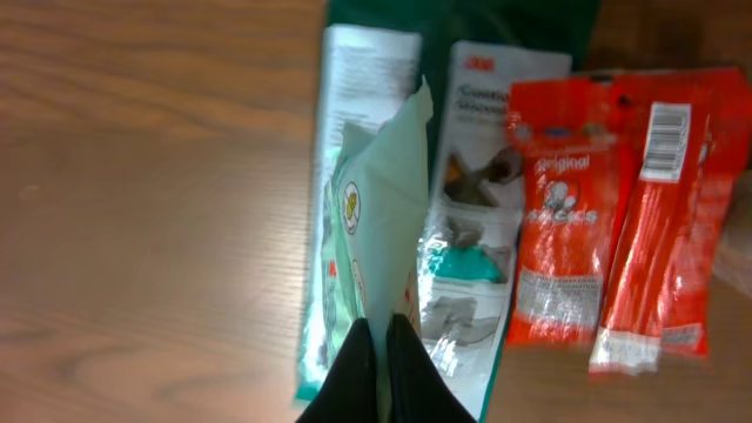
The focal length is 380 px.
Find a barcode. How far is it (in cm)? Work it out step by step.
Pixel: (662, 165)
Opposite edges: (660, 179), (672, 105)
Apparent size = sqrt((672 - 660)^2 + (179 - 105)^2) = 75 px
Actual size ≈ 3.3 cm
Distance from the camera = focal length * actual size / apparent size = 380 * 3.3 / 75 = 16.7 cm
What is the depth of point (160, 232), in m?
0.27
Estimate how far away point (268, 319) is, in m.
0.28
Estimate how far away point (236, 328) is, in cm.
28.8
